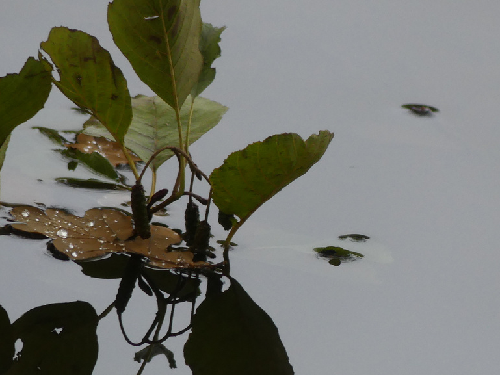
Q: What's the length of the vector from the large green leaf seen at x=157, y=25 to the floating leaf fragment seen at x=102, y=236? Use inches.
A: approximately 3.9 in
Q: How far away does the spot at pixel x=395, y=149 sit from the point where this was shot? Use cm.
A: approximately 72.3 cm
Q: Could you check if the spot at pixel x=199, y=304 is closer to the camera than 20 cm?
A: no
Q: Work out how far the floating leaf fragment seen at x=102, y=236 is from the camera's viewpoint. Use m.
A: approximately 0.588 m
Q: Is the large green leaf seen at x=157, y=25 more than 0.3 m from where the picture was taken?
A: yes
